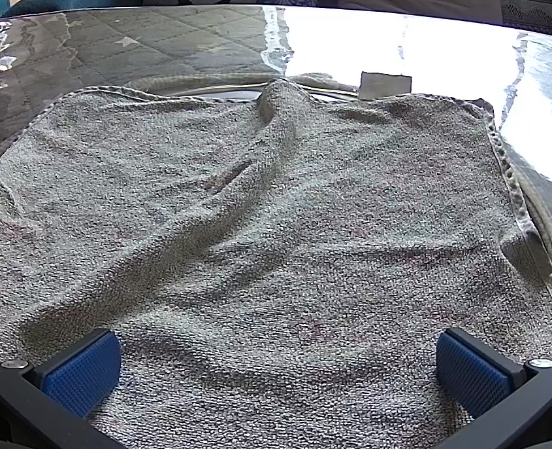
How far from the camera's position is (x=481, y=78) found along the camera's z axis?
336mm

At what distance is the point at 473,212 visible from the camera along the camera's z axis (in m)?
0.213

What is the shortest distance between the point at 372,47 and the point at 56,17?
35.7cm

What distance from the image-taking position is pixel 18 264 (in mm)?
187

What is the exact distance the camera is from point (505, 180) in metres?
0.230

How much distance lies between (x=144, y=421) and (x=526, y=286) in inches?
5.85

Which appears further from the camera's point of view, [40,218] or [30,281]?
[40,218]

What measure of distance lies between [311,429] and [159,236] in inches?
3.88

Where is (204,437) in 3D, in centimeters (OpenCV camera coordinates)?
(-2.1, 6.2, 13.3)

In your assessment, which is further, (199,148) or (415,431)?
(199,148)

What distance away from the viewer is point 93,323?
163 millimetres

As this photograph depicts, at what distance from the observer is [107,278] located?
17.5 centimetres

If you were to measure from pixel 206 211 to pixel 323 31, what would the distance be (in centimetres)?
27.2

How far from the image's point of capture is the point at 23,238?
0.200 meters

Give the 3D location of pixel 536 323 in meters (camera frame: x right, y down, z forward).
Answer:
(0.096, 0.037, 0.160)

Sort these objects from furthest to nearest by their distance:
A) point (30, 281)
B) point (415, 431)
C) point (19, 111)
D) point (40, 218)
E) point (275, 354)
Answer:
point (19, 111)
point (40, 218)
point (30, 281)
point (275, 354)
point (415, 431)

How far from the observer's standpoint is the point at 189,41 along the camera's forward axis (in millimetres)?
390

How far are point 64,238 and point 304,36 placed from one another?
28.3 cm

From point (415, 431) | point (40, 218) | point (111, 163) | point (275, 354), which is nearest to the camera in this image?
point (415, 431)

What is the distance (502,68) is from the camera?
1.168ft

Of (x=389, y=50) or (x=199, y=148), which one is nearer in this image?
(x=199, y=148)

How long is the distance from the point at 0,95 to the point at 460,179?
32.6cm

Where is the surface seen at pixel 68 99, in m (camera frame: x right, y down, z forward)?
(-0.138, -0.082, 0.297)
